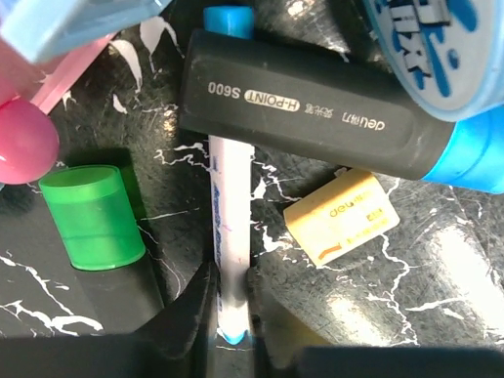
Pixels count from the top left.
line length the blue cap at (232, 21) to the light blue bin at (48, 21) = 7 cm
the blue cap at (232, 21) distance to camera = 10 cm
